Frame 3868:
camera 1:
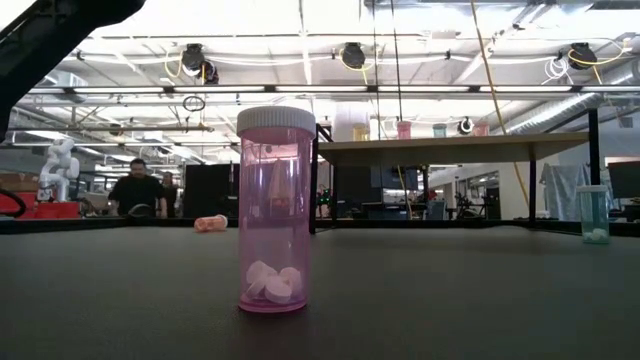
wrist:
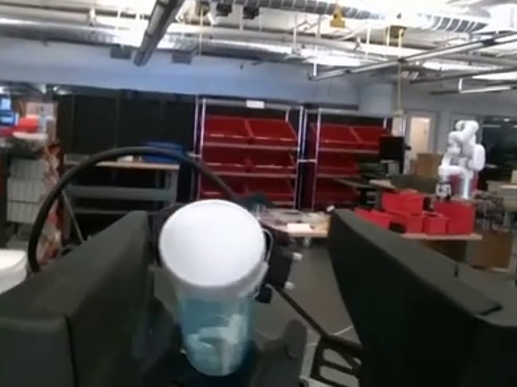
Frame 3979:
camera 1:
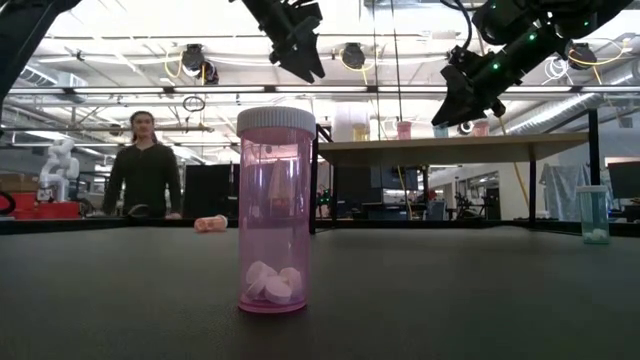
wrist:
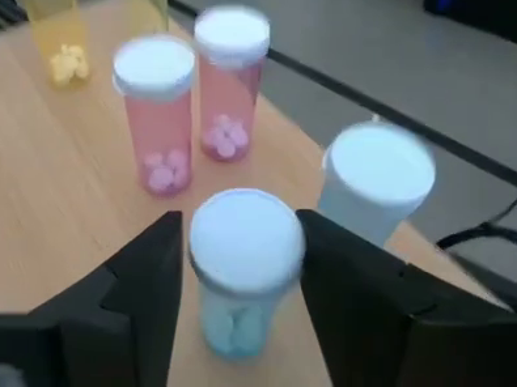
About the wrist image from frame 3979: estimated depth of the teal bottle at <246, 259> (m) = 0.092
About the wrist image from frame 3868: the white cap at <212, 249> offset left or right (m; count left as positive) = +0.007
